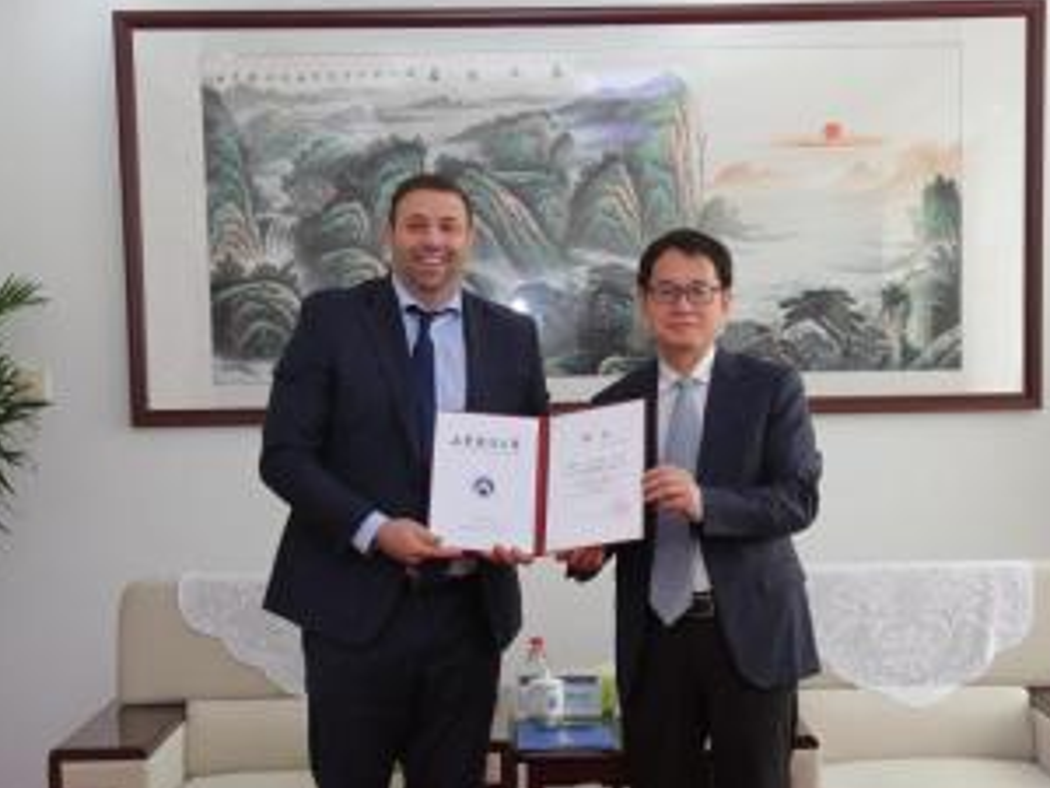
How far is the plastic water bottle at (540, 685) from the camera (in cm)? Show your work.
Opposite edges: (541, 636), (534, 721)
Physical size ≈ 20.1 cm
Size in pixels = √((541 - 534)² + (721 - 636)²) = 85 px
Focal length ≈ 1750 px
Distance from the camera = focal length · physical size / size in pixels = 1750 · 20.1 / 85 = 413.8 cm
